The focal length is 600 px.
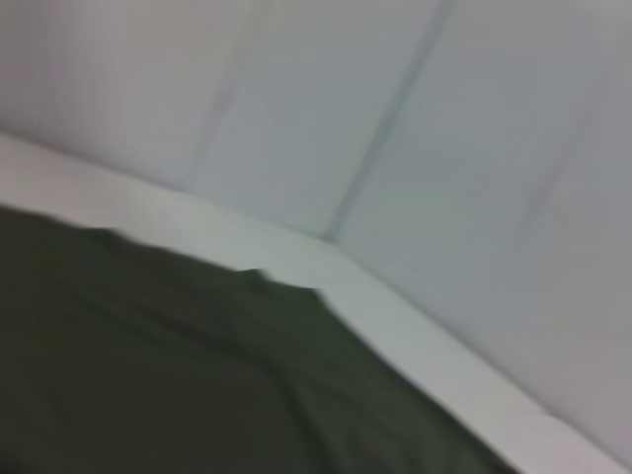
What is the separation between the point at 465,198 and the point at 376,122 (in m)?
0.177

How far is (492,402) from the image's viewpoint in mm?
650

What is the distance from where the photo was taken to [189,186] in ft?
2.676

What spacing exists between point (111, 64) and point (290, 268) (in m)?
0.317

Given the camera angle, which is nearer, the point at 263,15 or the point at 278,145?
the point at 263,15

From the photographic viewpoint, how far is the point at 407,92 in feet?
2.941

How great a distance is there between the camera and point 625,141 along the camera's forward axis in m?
0.734

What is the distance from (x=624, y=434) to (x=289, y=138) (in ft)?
1.837

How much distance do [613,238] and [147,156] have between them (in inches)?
22.95

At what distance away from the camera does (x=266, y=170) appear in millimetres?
858

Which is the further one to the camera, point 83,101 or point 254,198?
point 254,198

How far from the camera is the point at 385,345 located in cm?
65.1

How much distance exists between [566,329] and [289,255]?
0.360m

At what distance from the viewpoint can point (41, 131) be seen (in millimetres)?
699

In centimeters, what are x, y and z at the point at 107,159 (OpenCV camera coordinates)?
(-25.0, -10.1, 75.0)

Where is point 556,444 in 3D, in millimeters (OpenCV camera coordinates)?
(253, 210, 623)

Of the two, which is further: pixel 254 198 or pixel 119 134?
pixel 254 198

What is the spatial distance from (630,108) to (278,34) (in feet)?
1.448

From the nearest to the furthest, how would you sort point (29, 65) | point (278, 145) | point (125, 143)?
point (29, 65) → point (125, 143) → point (278, 145)

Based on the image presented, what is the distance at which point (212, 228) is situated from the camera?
29.48 inches

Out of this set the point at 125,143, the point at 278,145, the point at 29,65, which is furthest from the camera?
the point at 278,145

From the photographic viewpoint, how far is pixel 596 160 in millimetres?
752

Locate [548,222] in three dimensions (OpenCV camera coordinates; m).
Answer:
(0.308, -0.023, 0.780)
